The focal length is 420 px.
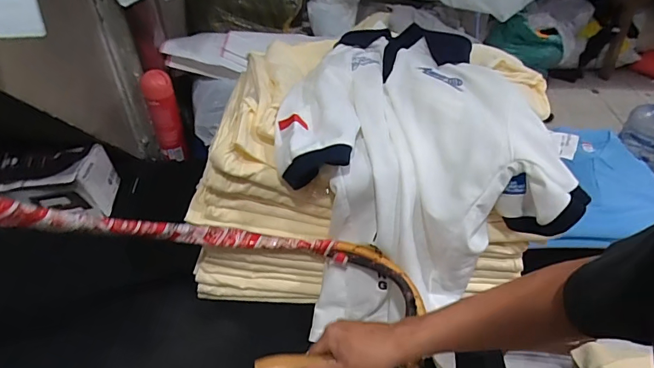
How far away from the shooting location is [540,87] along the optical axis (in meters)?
0.623

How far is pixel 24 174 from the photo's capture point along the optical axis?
2.567 ft

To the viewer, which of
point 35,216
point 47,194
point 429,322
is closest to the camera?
point 35,216

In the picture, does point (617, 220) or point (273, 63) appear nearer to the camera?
point (273, 63)

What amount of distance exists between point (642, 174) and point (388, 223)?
958 millimetres

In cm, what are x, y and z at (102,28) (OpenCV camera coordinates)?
(-41.9, -29.1, 78.8)

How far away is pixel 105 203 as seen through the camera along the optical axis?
859 millimetres

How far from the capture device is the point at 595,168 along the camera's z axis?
44.06 inches

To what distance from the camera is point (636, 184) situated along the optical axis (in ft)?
3.712

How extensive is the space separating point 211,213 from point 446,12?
3.038 feet

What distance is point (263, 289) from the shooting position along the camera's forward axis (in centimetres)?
71.1

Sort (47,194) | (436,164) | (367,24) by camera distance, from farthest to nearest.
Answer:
(367,24) → (47,194) → (436,164)

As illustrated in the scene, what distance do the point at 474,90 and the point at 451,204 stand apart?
0.169m

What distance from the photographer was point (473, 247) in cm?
55.8

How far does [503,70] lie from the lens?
60.0 cm

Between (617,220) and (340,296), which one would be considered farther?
(617,220)

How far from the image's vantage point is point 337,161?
54.7 centimetres

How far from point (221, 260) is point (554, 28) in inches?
89.58

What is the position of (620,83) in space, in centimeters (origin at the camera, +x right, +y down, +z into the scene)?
(167.5, -57.3, 240.6)

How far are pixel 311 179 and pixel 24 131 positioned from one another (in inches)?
21.34

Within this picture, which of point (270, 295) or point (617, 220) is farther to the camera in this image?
point (617, 220)

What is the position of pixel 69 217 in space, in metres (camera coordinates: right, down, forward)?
(-0.283, 0.037, 0.463)

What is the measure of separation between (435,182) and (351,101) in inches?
6.39
